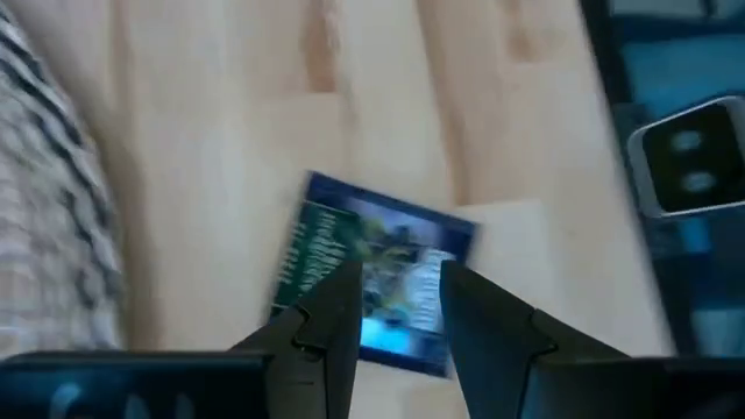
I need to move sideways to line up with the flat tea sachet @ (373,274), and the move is 1.1 cm left.
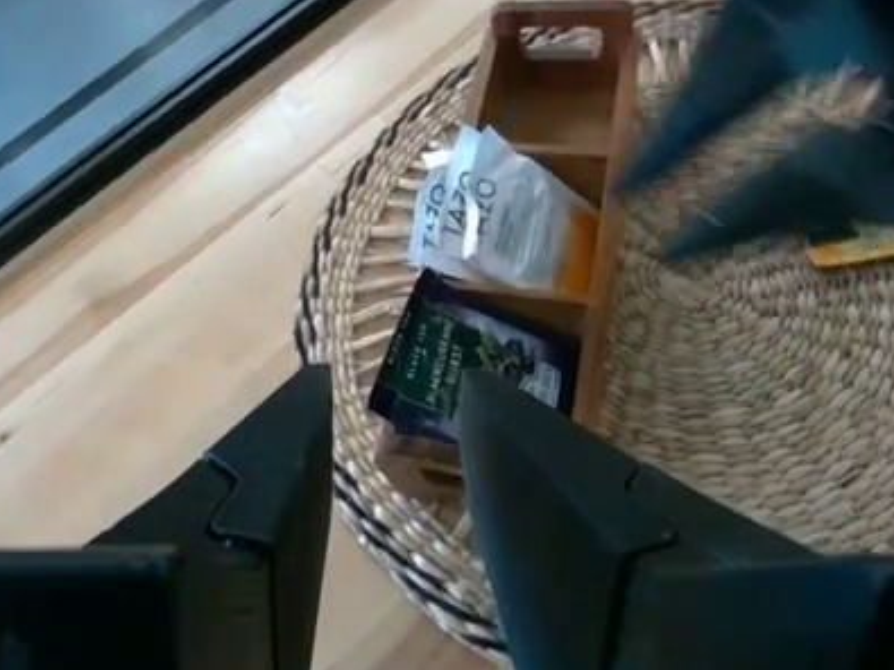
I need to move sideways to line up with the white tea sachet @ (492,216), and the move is 5.1 cm right.
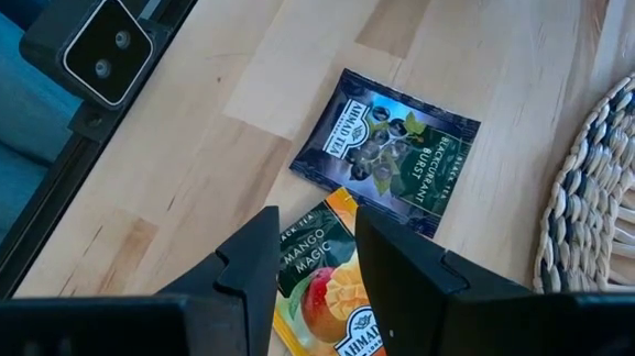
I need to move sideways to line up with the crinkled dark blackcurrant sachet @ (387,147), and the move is 3.8 cm right.
